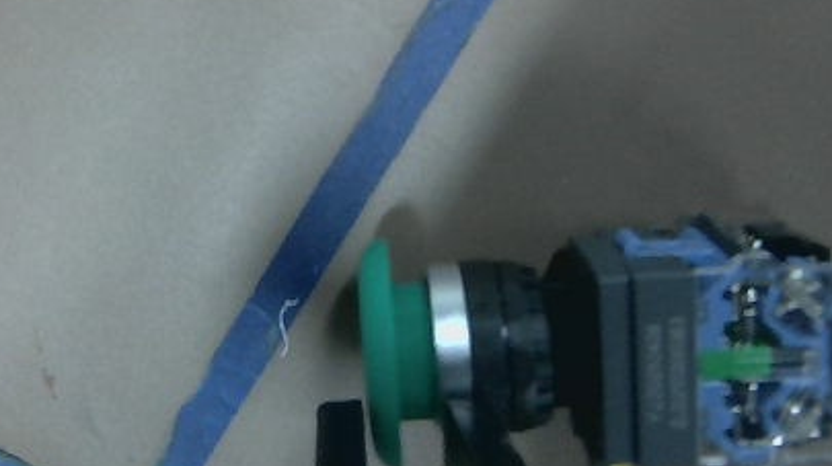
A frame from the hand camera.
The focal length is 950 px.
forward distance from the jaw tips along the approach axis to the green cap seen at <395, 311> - 0.021 m.
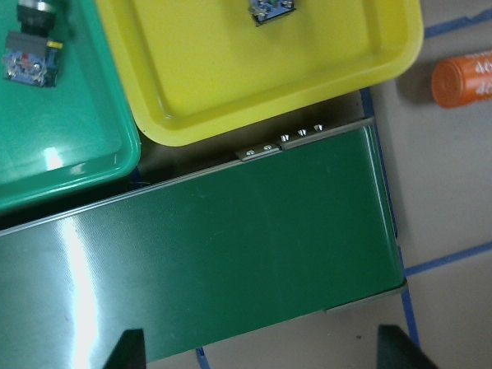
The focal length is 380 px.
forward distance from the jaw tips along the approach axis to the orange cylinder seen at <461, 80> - 0.186 m.
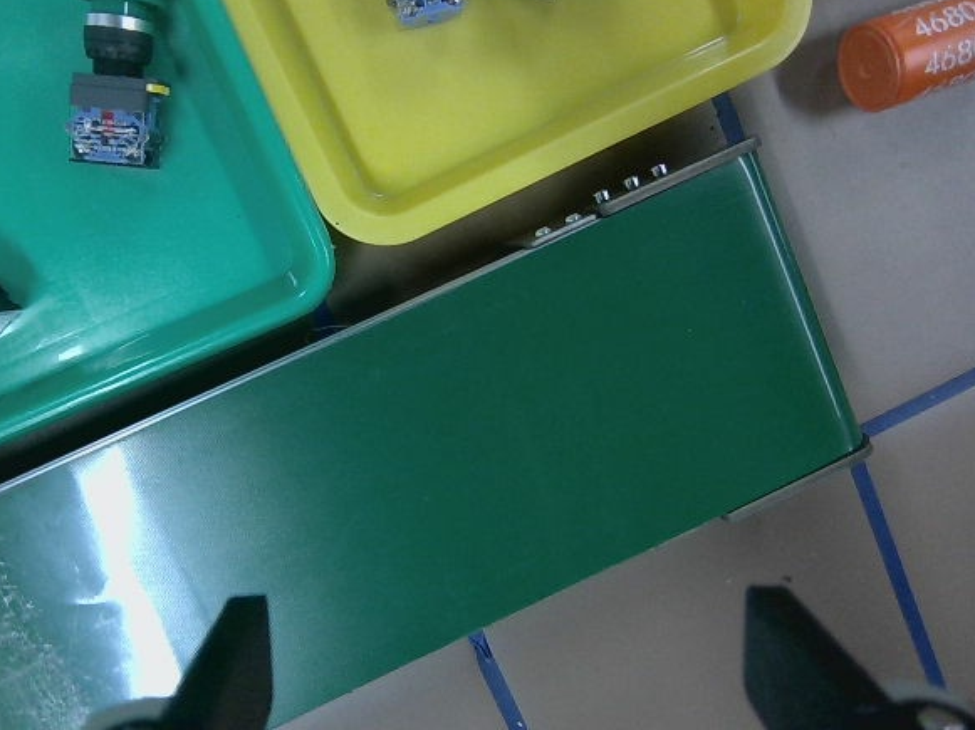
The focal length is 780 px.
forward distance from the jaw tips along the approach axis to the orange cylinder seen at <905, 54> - 0.230 m.
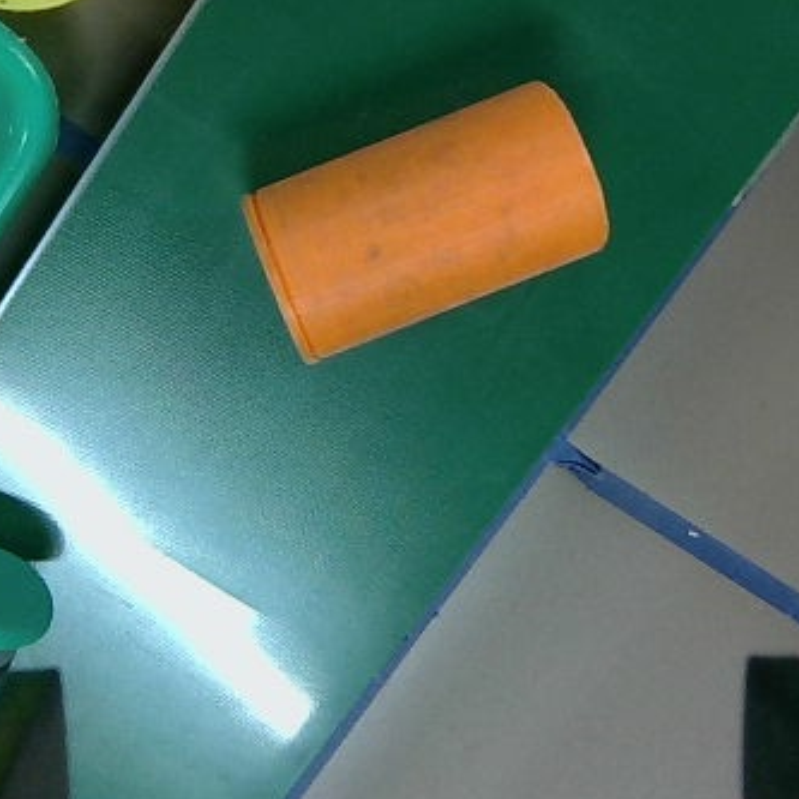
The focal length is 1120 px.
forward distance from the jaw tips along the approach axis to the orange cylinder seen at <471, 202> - 0.111 m.
